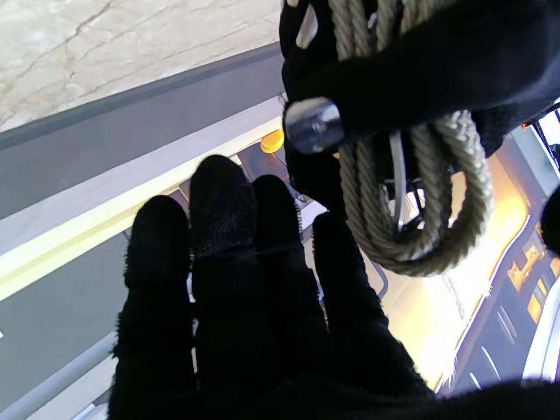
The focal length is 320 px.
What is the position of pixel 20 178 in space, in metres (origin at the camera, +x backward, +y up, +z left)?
(-0.349, 0.033, 0.273)

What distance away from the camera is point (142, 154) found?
409 mm

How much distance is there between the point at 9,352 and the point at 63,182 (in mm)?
173

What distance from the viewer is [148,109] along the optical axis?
42.9cm

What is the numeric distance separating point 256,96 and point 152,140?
0.182 metres

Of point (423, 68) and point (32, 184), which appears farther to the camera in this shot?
point (32, 184)

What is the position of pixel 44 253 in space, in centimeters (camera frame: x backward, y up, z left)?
(-33.9, -4.5, 24.1)

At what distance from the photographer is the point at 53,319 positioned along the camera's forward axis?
0.327m

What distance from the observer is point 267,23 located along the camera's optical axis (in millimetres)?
463

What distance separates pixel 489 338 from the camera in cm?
62.2

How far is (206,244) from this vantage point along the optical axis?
0.289ft

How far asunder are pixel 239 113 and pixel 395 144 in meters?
0.422

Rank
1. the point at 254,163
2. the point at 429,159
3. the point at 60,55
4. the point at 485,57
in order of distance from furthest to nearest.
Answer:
1. the point at 254,163
2. the point at 60,55
3. the point at 429,159
4. the point at 485,57

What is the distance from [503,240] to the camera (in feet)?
2.422

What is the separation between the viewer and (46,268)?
33.6 centimetres

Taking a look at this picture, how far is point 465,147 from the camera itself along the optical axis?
91mm

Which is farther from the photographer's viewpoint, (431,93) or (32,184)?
(32,184)

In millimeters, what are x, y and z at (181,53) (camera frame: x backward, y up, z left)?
(-408, 197, 123)

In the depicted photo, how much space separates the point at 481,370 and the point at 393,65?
2.329ft

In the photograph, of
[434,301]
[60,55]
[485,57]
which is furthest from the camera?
[434,301]

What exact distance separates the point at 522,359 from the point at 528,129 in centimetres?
63.4

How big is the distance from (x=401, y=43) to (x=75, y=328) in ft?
1.257

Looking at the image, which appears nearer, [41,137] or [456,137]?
[456,137]
